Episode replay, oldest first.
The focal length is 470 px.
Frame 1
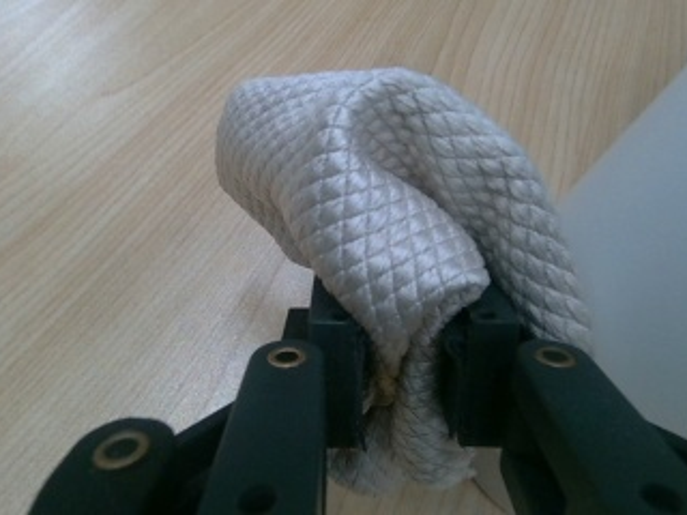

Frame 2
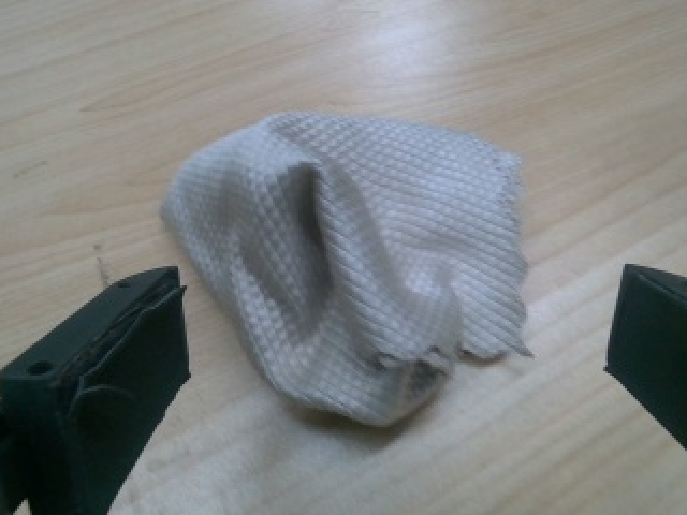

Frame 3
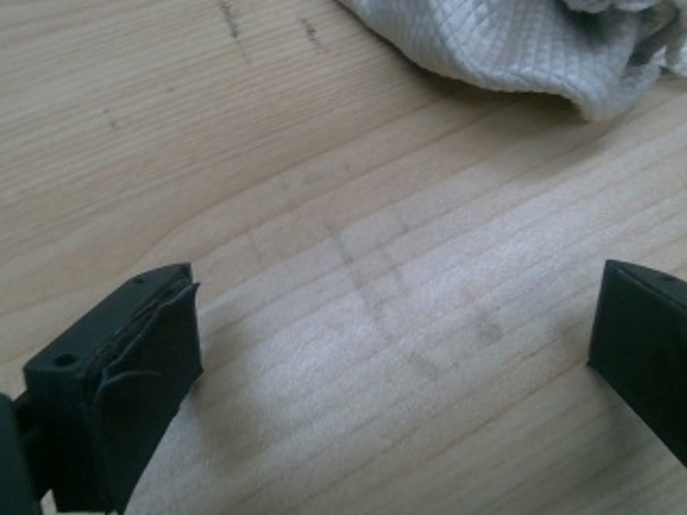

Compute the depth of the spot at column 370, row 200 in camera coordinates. About 0.118 meters
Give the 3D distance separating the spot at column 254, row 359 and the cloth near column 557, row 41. About 0.099 meters
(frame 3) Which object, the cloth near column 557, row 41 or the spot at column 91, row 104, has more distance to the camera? The spot at column 91, row 104
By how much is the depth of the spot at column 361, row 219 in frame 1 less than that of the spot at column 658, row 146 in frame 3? 0.052 meters
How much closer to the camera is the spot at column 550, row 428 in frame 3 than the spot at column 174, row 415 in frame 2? 0.047 meters
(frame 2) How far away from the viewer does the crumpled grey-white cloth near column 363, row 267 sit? About 0.119 meters
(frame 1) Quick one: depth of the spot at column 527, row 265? About 0.078 meters
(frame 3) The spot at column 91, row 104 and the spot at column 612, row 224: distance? About 0.145 meters
